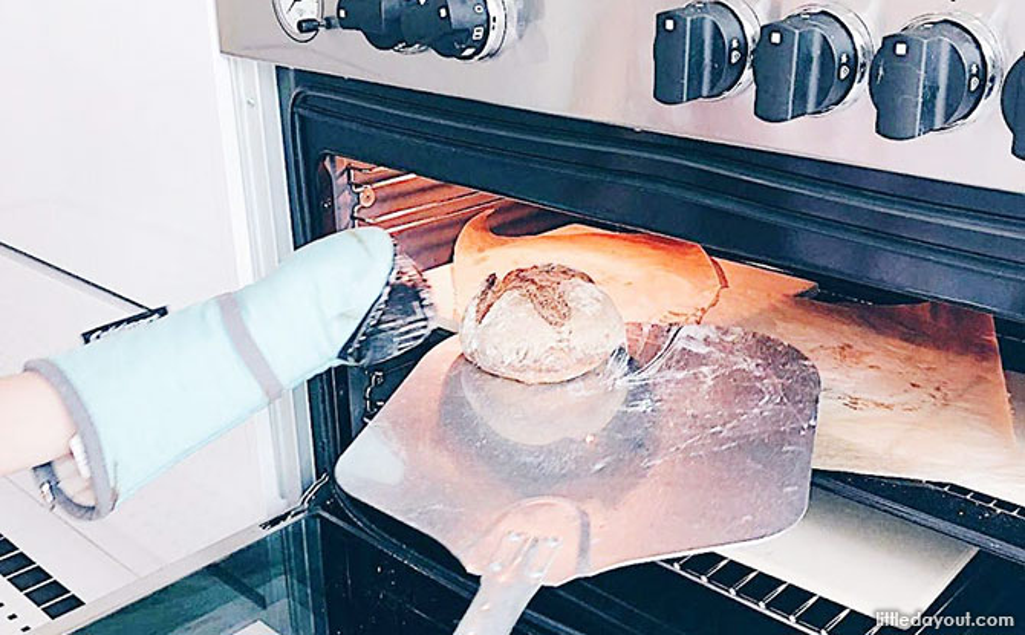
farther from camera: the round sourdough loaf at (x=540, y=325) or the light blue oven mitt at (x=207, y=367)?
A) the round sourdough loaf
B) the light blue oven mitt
A)
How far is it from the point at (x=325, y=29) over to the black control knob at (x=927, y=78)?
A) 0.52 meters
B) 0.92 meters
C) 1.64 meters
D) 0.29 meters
A)
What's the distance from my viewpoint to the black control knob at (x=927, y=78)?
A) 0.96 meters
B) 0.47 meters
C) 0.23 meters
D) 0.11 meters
A)
